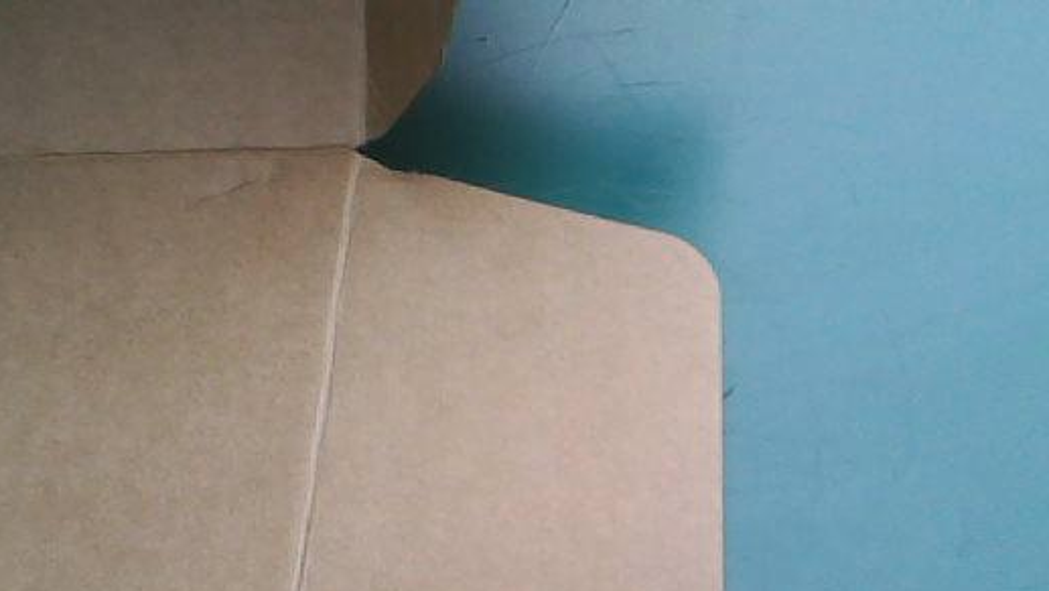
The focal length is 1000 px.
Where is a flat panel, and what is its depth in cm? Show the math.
Location: (552, 445)
Edge pixels: (315, 510), (719, 563)
Size in the image = √((719 - 315)² + (563 - 510)²) = 407 px
Physical size ≈ 9.9 cm
Depth = focal length × physical size / size in the image = 1000 × 9.9 / 407 = 24.3 cm
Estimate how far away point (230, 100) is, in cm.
28.5
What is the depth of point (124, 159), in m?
0.294
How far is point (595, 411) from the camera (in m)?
0.253
